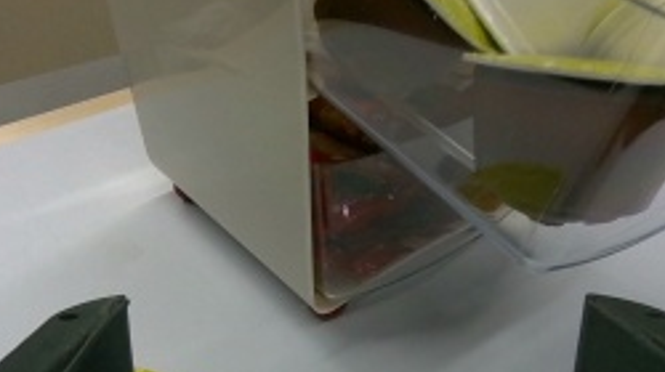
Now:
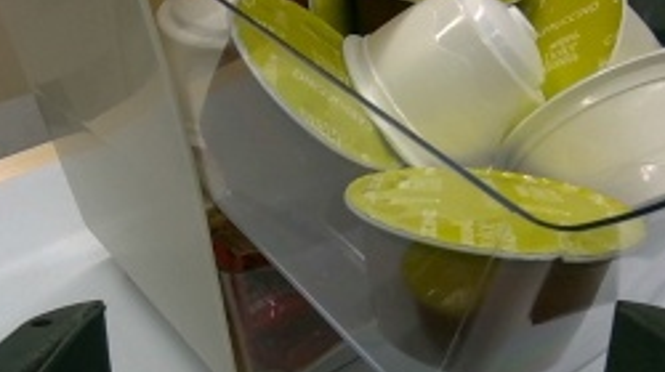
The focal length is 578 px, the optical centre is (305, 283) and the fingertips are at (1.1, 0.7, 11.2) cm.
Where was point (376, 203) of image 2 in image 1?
[495, 58]
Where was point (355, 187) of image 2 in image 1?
[472, 51]
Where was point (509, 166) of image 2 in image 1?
[595, 56]
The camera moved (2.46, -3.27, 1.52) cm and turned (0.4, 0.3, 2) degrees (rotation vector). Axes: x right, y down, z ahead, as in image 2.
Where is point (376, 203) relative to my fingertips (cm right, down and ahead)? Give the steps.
Match in image 1: (495, 58)
Lens distortion: small
Without the rotation = (495, 58) rotated by (-0.4, -0.3, -2) degrees = (483, 57)
Parallax in y = 57 - 203 = -146 px
Pixels from centre = 57 - 283 = -226 px
Depth = (focal length * move down - pixels from centre * move ahead) / parallax = (578 * (-3.27) - (-226) * 1.52) / (-146) = (-1890.06 - (-343.52)) / (-146) = -1546.54 / (-146) = 10.6 cm
Right of the camera = (x - centre x) * depth / focal length = (376 - 305) * 10.6 / 578 = 1.3 cm
Down from the camera = (y - centre y) * depth / focal length = (203 - 283) * 10.6 / 578 = -1.5 cm
Offset = (right, down, depth) - fingertips = (1.3, -1.5, 10.6) - (1.1, 0.7, 11.2) = (0.2, -2.2, -0.6) cm
If I closed now, would that point be between the fingertips? no
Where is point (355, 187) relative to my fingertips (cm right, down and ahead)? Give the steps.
Match in image 1: (472, 51)
Lens distortion: small
Without the rotation = (472, 51) rotated by (-0.4, -0.3, -2) degrees = (460, 50)
Parallax in y = 50 - 187 = -137 px
Pixels from centre = 50 - 283 = -233 px
Depth = (focal length * move down - pixels from centre * move ahead) / parallax = (578 * (-3.27) - (-233) * 1.52) / (-137) = (-1890.06 - (-354.16)) / (-137) = -1535.9 / (-137) = 11.2 cm
Right of the camera = (x - centre x) * depth / focal length = (355 - 305) * 11.2 / 578 = 1.0 cm
Down from the camera = (y - centre y) * depth / focal length = (187 - 283) * 11.2 / 578 = -1.9 cm
Offset = (right, down, depth) - fingertips = (1.0, -1.9, 11.2) - (1.1, 0.7, 11.2) = (-0.1, -2.6, 0.0) cm
If I closed now, would that point be between the fingertips? no
